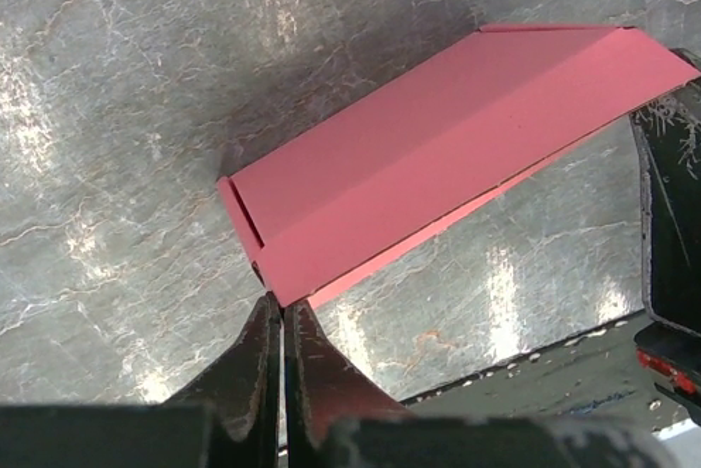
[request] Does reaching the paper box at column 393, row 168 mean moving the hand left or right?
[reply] right
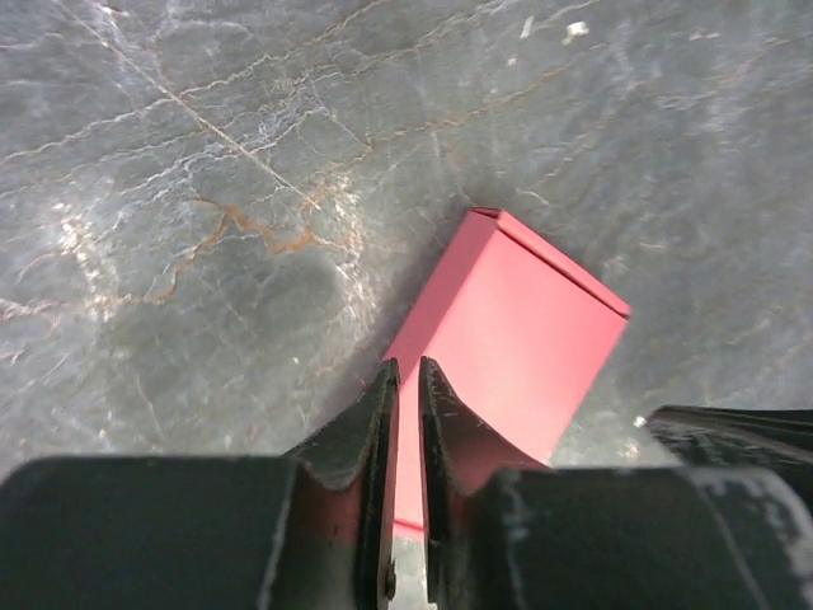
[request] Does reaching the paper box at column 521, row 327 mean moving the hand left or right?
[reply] right
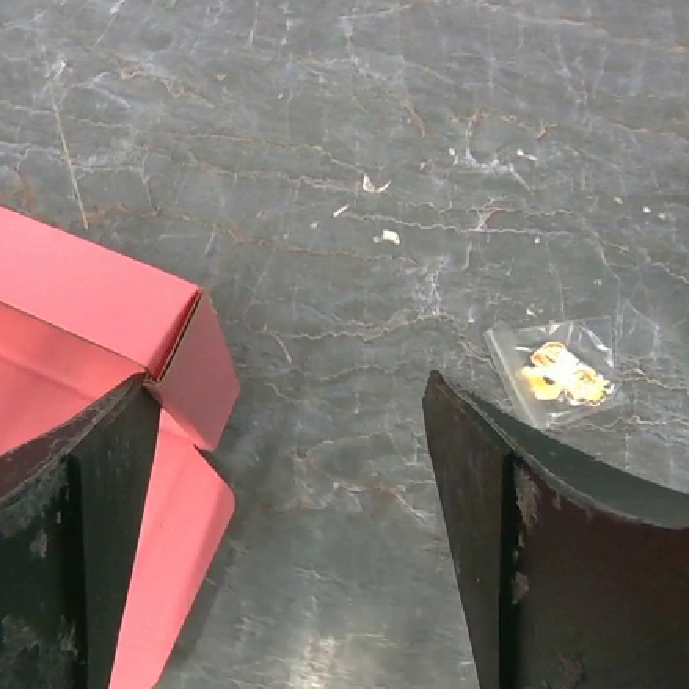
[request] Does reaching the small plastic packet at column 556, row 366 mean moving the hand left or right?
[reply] right
